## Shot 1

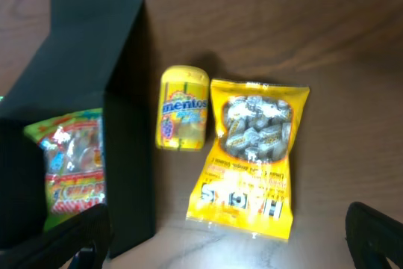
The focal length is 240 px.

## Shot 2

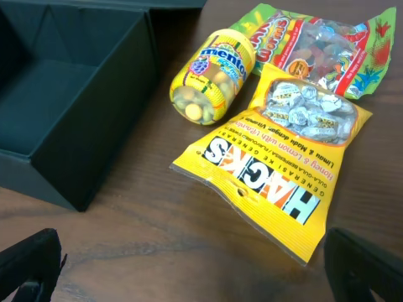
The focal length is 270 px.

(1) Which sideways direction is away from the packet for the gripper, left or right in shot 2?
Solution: Left
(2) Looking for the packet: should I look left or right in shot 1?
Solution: Left
